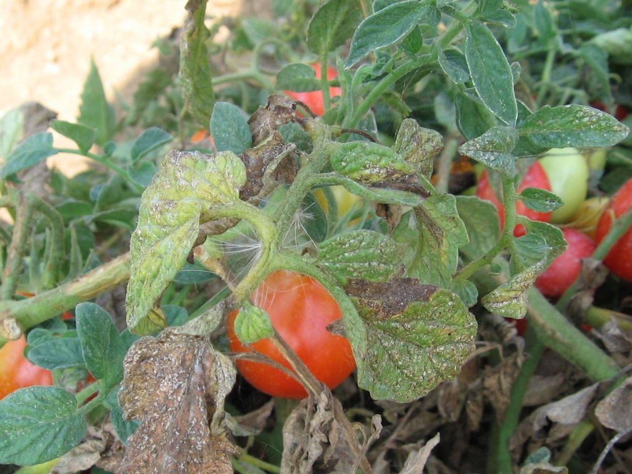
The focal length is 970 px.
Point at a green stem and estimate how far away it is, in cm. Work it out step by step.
Pixel: (569, 339)
Opposite edges: (528, 295), (611, 378)
Span in pixels = sqrt((611 - 528)^2 + (378 - 295)^2) = 117 px
Actual span ≈ 5.3 cm
Depth = focal length * actual span / span in pixels = 970 * 5.3 / 117 = 43.9 cm
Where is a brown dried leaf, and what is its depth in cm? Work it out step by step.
Pixel: (272, 116)
Opposite edges: (252, 133), (293, 100)
Span in pixels = sqrt((293 - 252)^2 + (133 - 100)^2) = 53 px
Actual span ≈ 2.0 cm
Depth = focal length * actual span / span in pixels = 970 * 2.0 / 53 = 36.6 cm
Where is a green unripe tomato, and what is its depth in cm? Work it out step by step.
Pixel: (566, 180)
Opposite edges: (564, 148), (569, 220)
Span in pixels = sqrt((569 - 564)^2 + (220 - 148)^2) = 72 px
Actual span ≈ 3.9 cm
Depth = focal length * actual span / span in pixels = 970 * 3.9 / 72 = 52.5 cm
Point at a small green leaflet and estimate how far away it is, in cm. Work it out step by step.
Pixel: (175, 223)
Opposite edges: (128, 326), (220, 152)
Span in pixels = sqrt((220 - 128)^2 + (326 - 152)^2) = 197 px
Actual span ≈ 6.1 cm
Depth = focal length * actual span / span in pixels = 970 * 6.1 / 197 = 30.0 cm
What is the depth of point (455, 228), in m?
0.318
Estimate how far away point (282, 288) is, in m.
0.391
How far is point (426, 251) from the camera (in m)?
0.339
